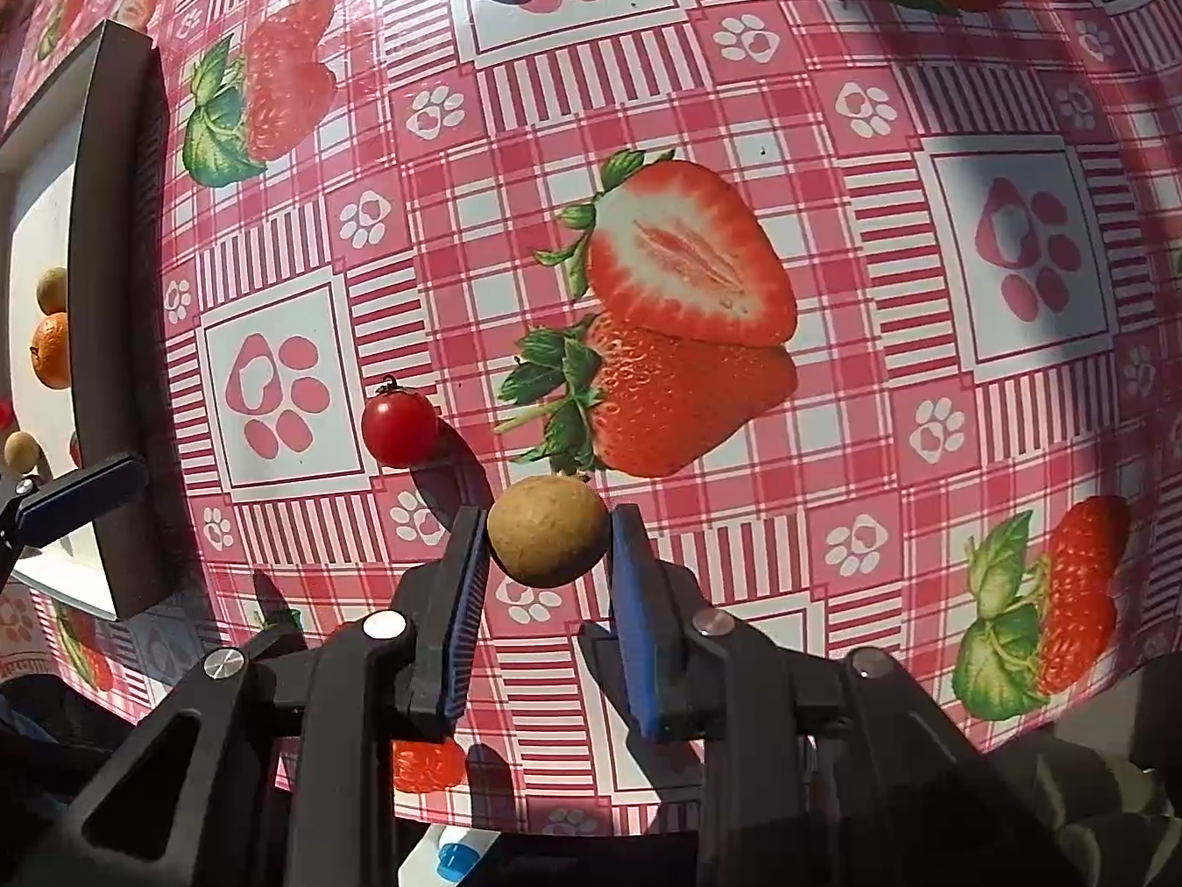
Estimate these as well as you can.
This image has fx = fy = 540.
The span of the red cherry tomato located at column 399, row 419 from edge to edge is 2 cm.
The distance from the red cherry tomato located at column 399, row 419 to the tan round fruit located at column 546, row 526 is 5 cm.
